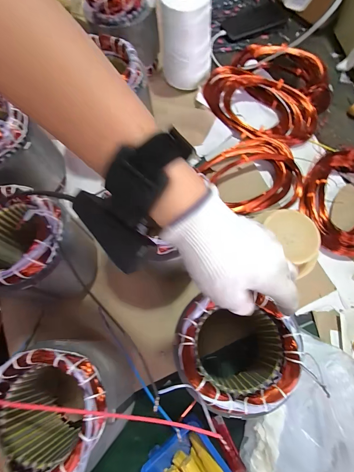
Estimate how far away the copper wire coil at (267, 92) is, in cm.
57.0
